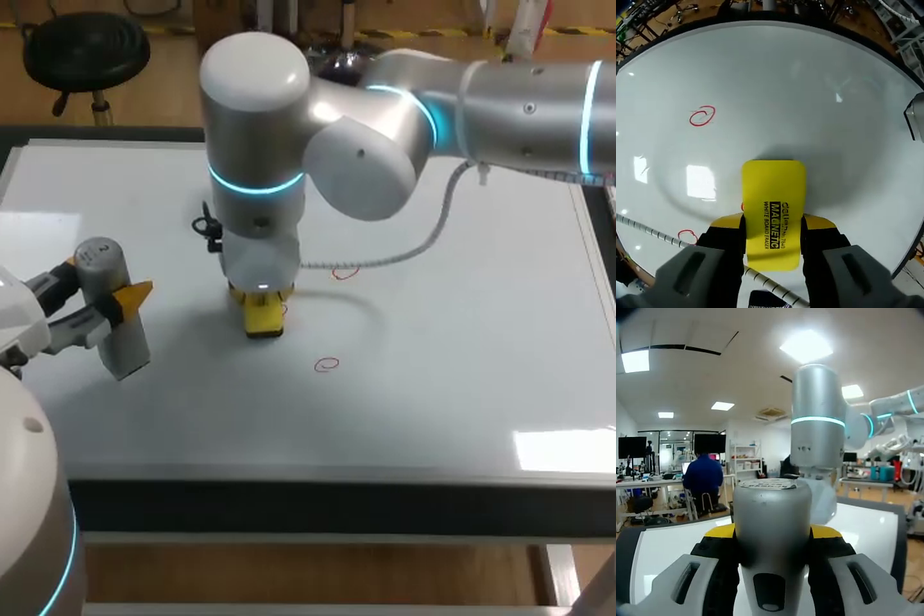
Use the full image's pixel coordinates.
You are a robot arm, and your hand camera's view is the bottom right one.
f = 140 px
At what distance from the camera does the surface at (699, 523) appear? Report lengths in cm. approximately 44.2 cm
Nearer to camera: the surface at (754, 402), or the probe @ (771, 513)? the probe @ (771, 513)
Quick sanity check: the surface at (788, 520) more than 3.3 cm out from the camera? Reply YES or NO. YES
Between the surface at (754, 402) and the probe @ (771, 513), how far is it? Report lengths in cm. approximately 401.0 cm
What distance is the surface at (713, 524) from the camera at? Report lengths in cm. approximately 45.2 cm
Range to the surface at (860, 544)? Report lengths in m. approximately 0.277 m
